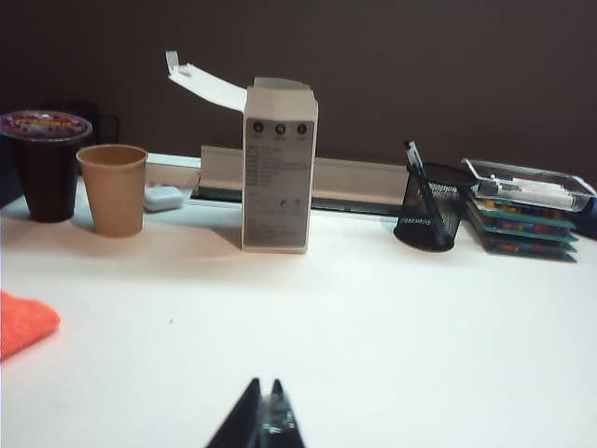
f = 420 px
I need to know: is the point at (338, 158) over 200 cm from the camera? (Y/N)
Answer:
N
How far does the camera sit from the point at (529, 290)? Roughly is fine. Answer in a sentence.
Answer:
I'd say 50 cm.
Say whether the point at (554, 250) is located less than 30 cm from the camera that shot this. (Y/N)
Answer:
N
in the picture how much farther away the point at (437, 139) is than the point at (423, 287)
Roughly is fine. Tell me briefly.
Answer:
Something like 25 cm.
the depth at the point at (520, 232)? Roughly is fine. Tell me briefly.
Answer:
About 59 cm from the camera.
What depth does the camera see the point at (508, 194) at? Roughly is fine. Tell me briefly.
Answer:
Around 62 cm.
